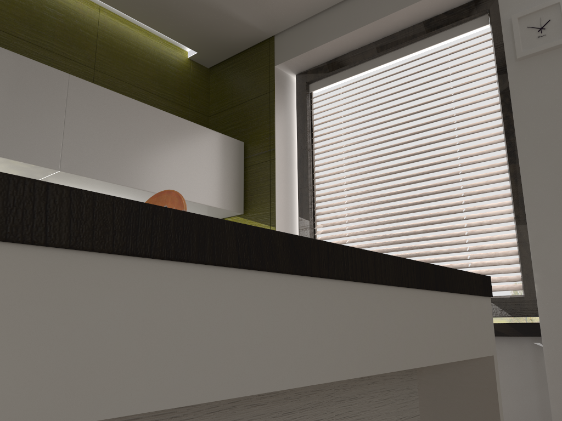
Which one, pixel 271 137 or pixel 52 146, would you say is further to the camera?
pixel 271 137

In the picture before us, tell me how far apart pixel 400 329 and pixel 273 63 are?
2.26 m

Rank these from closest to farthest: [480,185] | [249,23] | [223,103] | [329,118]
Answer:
[480,185], [249,23], [223,103], [329,118]

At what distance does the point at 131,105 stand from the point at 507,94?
168cm

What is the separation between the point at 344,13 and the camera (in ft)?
8.35

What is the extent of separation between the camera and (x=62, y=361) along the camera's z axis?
15.6 inches

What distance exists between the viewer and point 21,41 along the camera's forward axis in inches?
89.1

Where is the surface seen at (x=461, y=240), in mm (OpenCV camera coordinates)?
(799, 132, 2151)

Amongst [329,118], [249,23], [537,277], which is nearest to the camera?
[537,277]

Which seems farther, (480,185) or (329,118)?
(329,118)

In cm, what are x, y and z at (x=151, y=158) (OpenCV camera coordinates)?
(-62, -25, 232)

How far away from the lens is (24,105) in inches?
74.6

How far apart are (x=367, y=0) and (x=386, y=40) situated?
22cm

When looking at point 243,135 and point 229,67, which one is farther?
point 229,67

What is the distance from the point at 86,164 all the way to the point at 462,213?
1138 centimetres

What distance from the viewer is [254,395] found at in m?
0.84

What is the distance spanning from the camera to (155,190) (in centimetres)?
231

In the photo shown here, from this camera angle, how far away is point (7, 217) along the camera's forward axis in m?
0.38

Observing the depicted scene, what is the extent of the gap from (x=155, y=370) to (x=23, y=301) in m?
0.14

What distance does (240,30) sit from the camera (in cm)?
280

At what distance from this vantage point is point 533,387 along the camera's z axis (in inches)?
66.9

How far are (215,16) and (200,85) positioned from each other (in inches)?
21.5

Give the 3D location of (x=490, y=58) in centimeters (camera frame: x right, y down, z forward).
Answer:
(574, -416, 1334)
